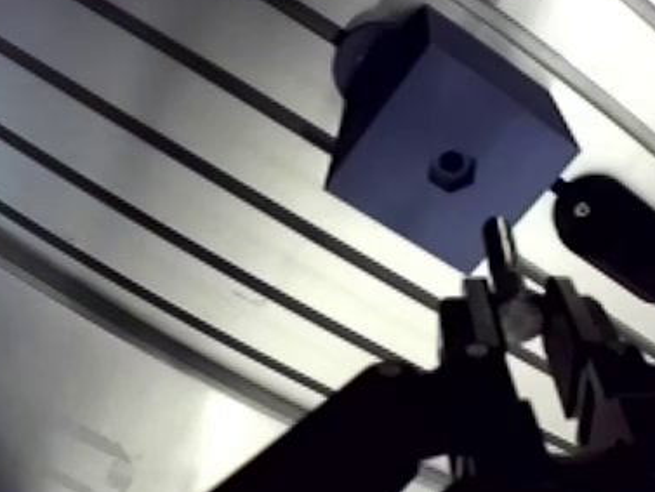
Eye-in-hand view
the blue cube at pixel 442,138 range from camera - 25 centimetres
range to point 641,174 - 32 centimetres
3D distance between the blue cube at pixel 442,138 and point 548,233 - 13 centimetres
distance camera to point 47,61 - 33 centimetres
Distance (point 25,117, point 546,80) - 28 centimetres
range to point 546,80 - 30 centimetres
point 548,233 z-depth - 35 centimetres
